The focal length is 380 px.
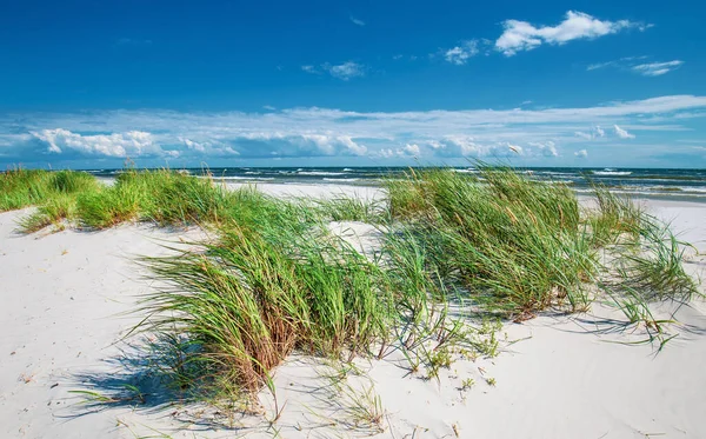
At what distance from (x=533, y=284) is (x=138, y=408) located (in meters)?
3.02

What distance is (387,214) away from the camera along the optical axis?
18.5 ft

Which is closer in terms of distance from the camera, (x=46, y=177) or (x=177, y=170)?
(x=177, y=170)

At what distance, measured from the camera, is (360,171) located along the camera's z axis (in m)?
40.3

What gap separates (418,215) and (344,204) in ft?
5.05

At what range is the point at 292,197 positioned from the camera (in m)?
6.35

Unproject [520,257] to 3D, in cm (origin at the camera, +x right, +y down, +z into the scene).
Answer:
(152, 34, 348)

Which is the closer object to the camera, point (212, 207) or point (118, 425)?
point (118, 425)

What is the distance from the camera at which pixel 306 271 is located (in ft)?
9.19

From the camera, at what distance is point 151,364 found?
271cm

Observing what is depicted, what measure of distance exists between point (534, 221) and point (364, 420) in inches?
103

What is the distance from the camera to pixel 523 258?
3.43 m

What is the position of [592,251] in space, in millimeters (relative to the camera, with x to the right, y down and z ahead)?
(2565, 340, 4102)

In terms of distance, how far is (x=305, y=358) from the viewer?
256 centimetres

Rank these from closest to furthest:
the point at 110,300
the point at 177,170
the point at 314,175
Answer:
the point at 110,300 < the point at 177,170 < the point at 314,175

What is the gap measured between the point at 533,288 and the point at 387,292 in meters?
1.22

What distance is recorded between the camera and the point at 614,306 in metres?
3.20

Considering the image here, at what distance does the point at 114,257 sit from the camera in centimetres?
546

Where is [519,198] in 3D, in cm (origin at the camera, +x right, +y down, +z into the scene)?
(205, -26, 471)

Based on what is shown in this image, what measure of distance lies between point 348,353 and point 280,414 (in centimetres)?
60

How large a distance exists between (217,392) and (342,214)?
3992 millimetres

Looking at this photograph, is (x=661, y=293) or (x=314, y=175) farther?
(x=314, y=175)

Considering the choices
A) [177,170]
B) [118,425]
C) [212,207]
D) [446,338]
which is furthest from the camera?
[177,170]
